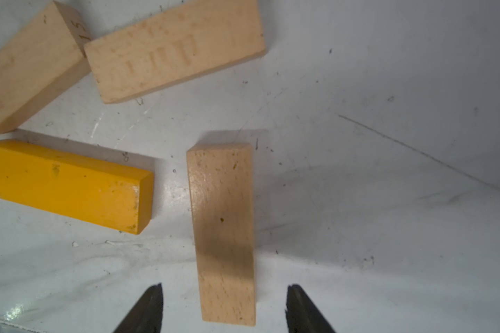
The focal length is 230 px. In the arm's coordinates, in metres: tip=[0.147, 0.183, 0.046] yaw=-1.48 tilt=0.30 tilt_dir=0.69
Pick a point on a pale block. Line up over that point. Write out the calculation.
Pale block: at (222, 230)
Going straight down, the gripper lands at: (233, 267)
Offset right in the image ≈ -0.004 m
Offset up in the image ≈ 0.017 m
Image right, in the arm's axes = (cos(yaw), sin(yaw)) = (cos(-1.48), sin(-1.48)) = (0.091, -0.996)
Image up, in the arm's axes = (-sin(yaw), cos(yaw)) = (0.996, 0.091)
Move = offset right · image right + offset up · image up = -0.004 · (0.091, -0.996) + 0.017 · (0.996, 0.091) = (0.017, 0.006) m
Target = tip + move = (0.147, 0.183) + (0.017, 0.006) = (0.164, 0.189) m
Length of the move = √(0.017² + 0.006²) = 0.018 m
Lined up before moving (within 0.02 m)? 0.018 < 0.02, so yes
